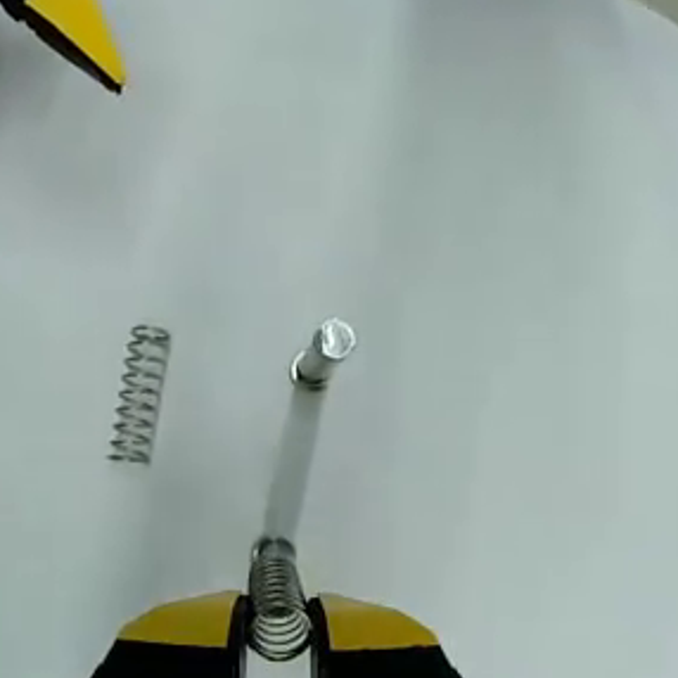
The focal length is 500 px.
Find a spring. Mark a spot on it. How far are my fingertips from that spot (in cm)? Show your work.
Where the fingertips would meet: pixel (282, 609), depth ≈ 12.5 cm
Spring: pixel (141, 394), depth ≈ 19.1 cm
Ahead = object depth - fingertip depth = 19.1 - 12.5 = 6.6 cm
Right of the fingertips ≈ -5.3 cm
Down from the fingertips ≈ -5.6 cm
Total distance = √(ahead² + right² + down²) = √(6.6² + (-5.3)² + (-5.6)²) = 10.1 cm
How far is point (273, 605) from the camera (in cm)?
12.0
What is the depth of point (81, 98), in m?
0.212
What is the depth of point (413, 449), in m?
0.191
